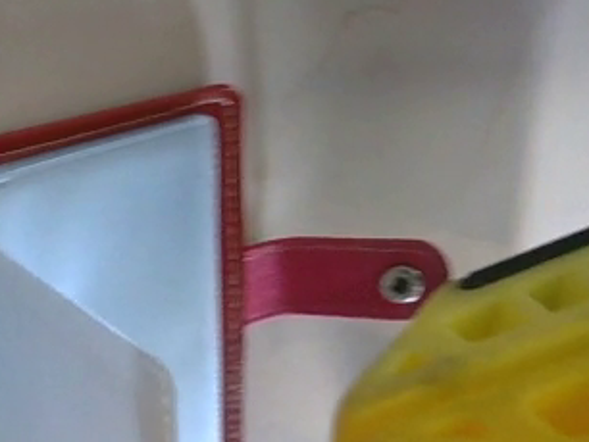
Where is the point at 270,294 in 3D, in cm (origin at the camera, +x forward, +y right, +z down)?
(18.8, -0.6, 1.9)

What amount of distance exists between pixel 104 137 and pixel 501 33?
178 mm

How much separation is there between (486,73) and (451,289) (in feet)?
0.521

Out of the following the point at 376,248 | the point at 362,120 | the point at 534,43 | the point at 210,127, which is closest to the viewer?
the point at 210,127

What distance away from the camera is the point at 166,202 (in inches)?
5.67

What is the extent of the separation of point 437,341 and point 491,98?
0.180m

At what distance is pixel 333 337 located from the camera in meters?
0.230

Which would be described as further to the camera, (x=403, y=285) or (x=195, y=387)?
(x=403, y=285)

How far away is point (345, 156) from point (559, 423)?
0.125m

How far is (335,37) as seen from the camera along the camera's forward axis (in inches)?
7.65

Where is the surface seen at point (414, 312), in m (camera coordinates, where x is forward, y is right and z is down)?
(0.189, 0.029, 0.023)

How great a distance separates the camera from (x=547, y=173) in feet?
1.139

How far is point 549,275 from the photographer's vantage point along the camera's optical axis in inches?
4.82

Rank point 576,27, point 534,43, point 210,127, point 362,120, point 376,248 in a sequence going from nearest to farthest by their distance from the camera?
point 210,127
point 376,248
point 362,120
point 534,43
point 576,27

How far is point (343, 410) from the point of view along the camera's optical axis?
105 millimetres

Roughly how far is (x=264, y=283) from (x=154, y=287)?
0.145 feet

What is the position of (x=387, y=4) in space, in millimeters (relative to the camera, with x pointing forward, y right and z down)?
(210, 24, -56)

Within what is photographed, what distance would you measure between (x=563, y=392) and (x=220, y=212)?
83 millimetres

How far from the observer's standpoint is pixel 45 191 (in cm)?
12.0

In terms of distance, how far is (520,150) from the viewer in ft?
1.030

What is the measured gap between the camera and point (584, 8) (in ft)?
1.081

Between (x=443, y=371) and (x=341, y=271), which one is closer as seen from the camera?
(x=443, y=371)
